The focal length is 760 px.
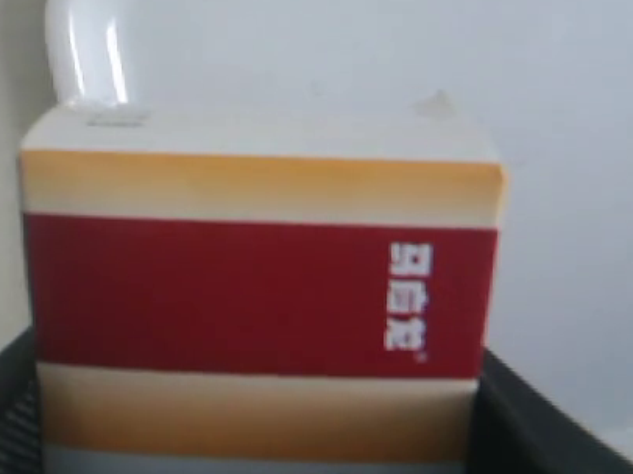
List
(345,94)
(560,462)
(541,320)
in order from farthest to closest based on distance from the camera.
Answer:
(541,320) > (345,94) > (560,462)

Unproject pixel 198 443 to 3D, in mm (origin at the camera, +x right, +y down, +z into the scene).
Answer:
(-16, 27, 103)

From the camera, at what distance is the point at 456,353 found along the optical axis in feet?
0.335

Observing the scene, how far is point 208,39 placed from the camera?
0.651 feet

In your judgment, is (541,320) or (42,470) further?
(541,320)

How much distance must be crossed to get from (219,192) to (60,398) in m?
0.035

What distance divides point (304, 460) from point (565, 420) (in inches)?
1.30

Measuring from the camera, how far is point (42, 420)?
0.327ft

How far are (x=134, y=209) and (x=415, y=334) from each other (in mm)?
39

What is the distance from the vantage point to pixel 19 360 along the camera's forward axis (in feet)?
0.325

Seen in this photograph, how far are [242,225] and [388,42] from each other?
0.131 metres

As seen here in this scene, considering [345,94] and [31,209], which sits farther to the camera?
[345,94]

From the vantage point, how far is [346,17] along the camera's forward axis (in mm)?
206

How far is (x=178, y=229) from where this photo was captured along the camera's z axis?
0.093 meters

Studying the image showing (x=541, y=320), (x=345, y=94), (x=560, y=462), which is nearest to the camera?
(x=560, y=462)

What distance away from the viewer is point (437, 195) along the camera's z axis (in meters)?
0.095

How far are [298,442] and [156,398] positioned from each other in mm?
20

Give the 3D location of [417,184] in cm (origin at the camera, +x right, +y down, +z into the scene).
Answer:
(1.2, -0.6, 9.5)

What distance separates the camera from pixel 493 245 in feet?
0.326

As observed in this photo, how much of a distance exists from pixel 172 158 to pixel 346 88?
128 mm

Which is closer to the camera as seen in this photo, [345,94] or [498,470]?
[498,470]

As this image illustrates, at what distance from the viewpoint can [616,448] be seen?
266mm

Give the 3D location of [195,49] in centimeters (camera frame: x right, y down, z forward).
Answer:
(-3.2, -5.0, 19.8)
